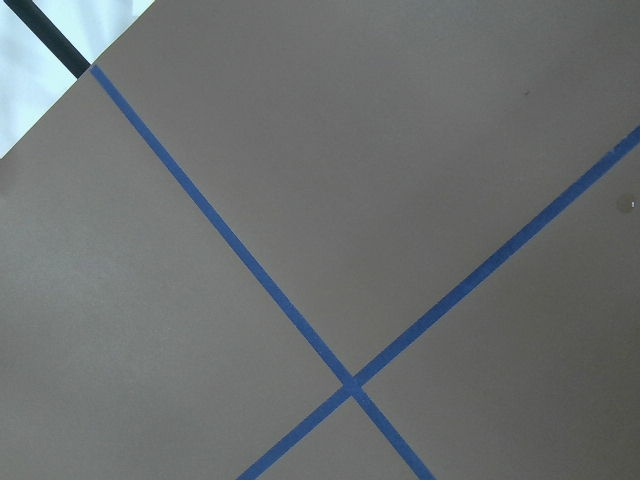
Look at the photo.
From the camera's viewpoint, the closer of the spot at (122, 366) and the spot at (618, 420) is the spot at (618, 420).
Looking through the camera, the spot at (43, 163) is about 0.46 m away.
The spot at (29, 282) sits 0.45 m from the camera.
